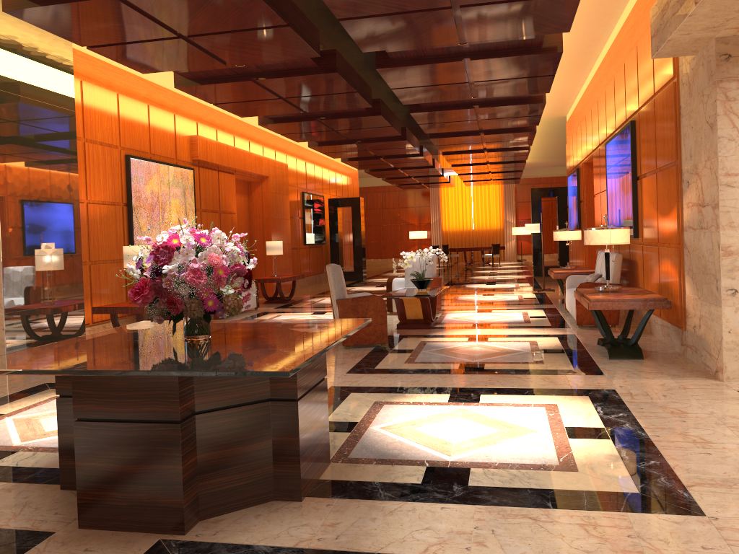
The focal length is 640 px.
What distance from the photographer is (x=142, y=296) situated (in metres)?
3.21

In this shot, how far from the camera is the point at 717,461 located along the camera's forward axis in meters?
3.39

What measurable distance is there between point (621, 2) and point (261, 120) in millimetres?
5901

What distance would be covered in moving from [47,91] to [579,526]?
24.3 ft

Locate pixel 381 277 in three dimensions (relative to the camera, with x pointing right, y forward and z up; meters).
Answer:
(0.38, 20.39, -0.83)

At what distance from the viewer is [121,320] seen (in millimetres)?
9045

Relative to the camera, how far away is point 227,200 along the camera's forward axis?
1257 cm

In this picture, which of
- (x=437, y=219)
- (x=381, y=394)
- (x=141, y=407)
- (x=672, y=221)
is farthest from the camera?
(x=437, y=219)

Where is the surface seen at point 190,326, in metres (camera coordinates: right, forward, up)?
(-0.94, 3.38, -0.40)

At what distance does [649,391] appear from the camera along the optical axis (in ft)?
16.1

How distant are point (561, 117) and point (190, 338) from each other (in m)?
14.8

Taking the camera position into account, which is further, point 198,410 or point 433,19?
point 433,19

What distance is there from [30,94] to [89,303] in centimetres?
266

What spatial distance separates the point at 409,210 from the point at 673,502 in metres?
27.7

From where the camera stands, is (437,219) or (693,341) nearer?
(693,341)

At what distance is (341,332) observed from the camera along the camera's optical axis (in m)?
3.49

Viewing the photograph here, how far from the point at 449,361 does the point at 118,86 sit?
6221 millimetres

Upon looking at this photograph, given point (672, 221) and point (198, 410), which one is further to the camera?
point (672, 221)

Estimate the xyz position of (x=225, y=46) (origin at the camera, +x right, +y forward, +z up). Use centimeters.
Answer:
(-148, 658, 211)

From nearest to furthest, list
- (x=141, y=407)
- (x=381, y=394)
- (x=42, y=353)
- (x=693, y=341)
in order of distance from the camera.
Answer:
(x=141, y=407), (x=42, y=353), (x=381, y=394), (x=693, y=341)

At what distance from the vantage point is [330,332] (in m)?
3.48

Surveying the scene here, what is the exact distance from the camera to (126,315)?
29.9 ft

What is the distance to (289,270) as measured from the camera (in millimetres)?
15566
